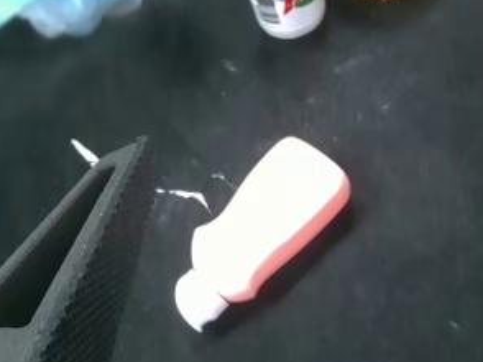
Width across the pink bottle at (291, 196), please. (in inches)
The pink bottle at (291, 196) has a width of 1.8 in.
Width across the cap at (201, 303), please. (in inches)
The cap at (201, 303) has a width of 1.1 in.
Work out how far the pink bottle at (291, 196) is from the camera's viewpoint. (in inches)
The camera sees the pink bottle at (291, 196) at a depth of 11.6 in.
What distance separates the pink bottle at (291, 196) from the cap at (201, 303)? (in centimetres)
The actual distance between the pink bottle at (291, 196) and the cap at (201, 303) is close to 7.5 cm.
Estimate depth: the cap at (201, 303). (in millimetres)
The camera is separated from the cap at (201, 303) by 285 mm.
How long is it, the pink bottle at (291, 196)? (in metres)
The physical length of the pink bottle at (291, 196) comes to roughly 0.115 m.
